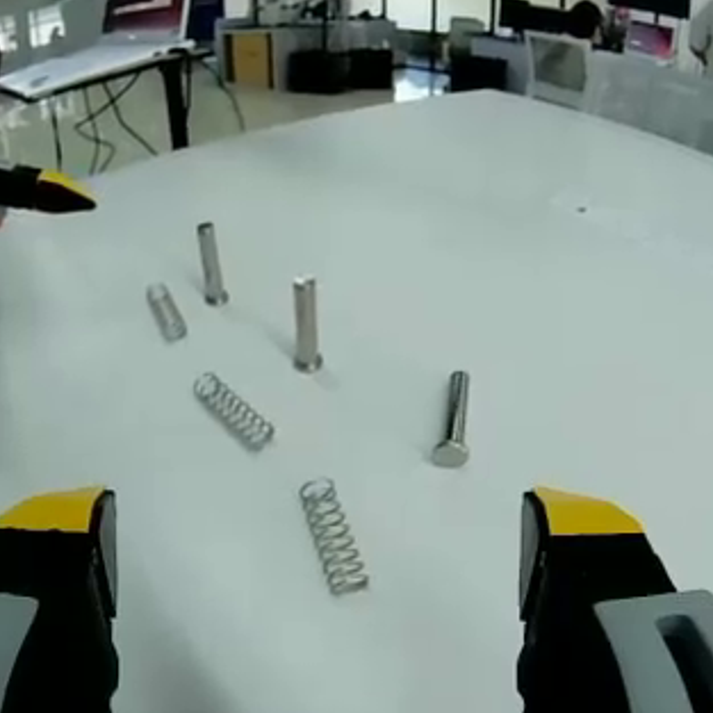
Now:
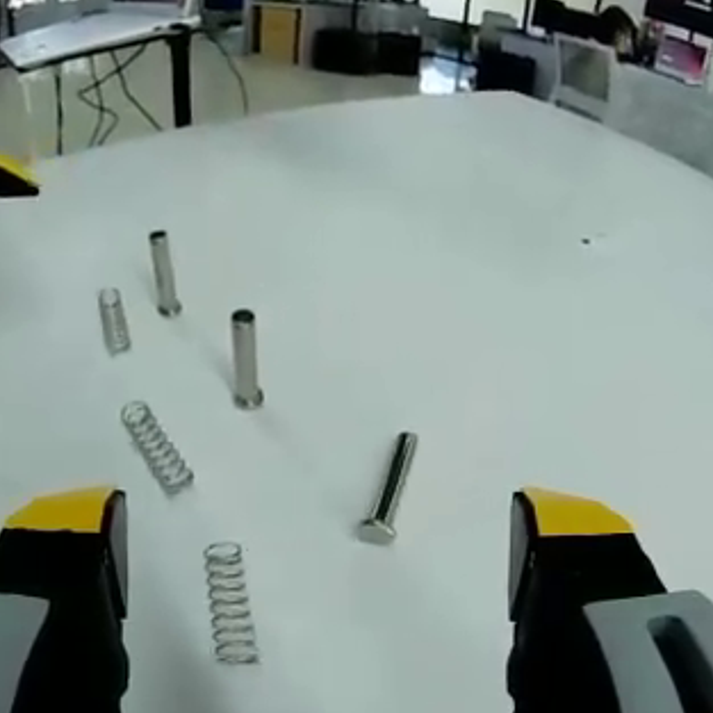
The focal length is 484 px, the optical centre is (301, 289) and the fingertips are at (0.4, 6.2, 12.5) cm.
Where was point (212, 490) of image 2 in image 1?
[291, 442]
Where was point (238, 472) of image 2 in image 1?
[312, 425]
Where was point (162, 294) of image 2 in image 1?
[210, 285]
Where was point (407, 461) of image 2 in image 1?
[463, 394]
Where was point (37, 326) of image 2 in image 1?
[91, 327]
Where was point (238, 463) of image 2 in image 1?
[310, 417]
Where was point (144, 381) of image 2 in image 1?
[206, 360]
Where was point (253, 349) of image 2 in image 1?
[314, 316]
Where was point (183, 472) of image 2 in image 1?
[264, 428]
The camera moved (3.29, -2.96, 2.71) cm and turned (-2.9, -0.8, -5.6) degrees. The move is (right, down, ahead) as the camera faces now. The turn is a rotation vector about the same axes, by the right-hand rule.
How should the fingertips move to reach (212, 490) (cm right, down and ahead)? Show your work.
Same point in image 1: (291, 442)
Lens distortion: too large to triangulate
Depth by eye ≈ 20.5 cm
Right of the camera ≈ -4.0 cm
Down from the camera ≈ 9.2 cm
Offset = (right, down, depth) − fingertips = (-4.0, 9.2, 20.5) − (0.4, 6.2, 12.5) = (-4.4, 3.0, 8.0) cm
Between the fingers? no
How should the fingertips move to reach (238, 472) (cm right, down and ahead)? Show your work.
Same point in image 1: (312, 425)
Lens distortion: too large to triangulate
Depth by eye ≈ 21.4 cm
Right of the camera ≈ -3.0 cm
Down from the camera ≈ 8.6 cm
Offset = (right, down, depth) − fingertips = (-3.0, 8.6, 21.4) − (0.4, 6.2, 12.5) = (-3.4, 2.4, 8.9) cm
Between the fingers? no
